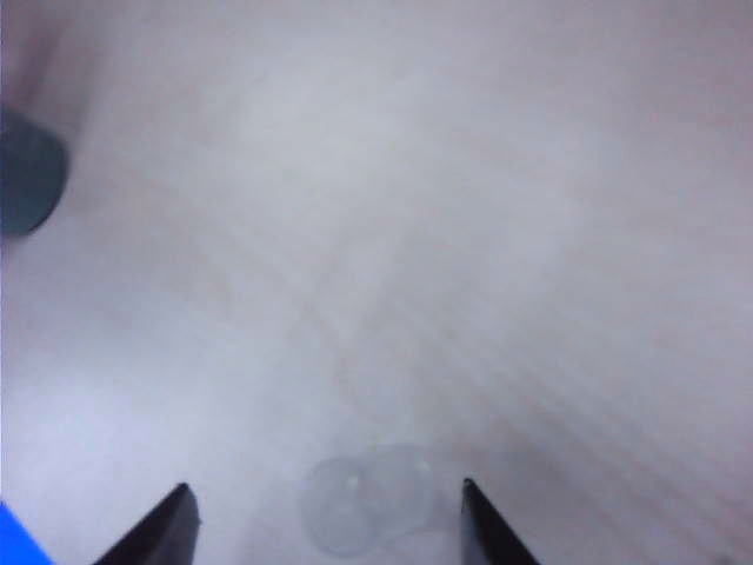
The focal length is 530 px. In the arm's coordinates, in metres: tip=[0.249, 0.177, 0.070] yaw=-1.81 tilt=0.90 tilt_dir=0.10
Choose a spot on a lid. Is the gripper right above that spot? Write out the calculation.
Lid: pixel (367, 505)
Where the gripper would land: (415, 474)
Gap right in the image ≈ -0.013 m
Gap up in the image ≈ -0.008 m
Image right, in the arm's axes = (cos(yaw), sin(yaw)) = (cos(-1.81), sin(-1.81)) = (-0.237, -0.972)
Image up, in the arm's axes = (-sin(yaw), cos(yaw)) = (0.972, -0.237)
Move = gap right × image right + gap up × image up = -0.013 × (-0.237, -0.972) + (-0.008) × (0.972, -0.237) = (-0.005, 0.015) m
Target = tip + move = (0.249, 0.177) + (-0.005, 0.015) = (0.244, 0.192) m
Distance to move = √((-0.005)² + 0.015²) = 0.016 m
Lined up (within 0.02 m)? 0.016 < 0.02, so yes
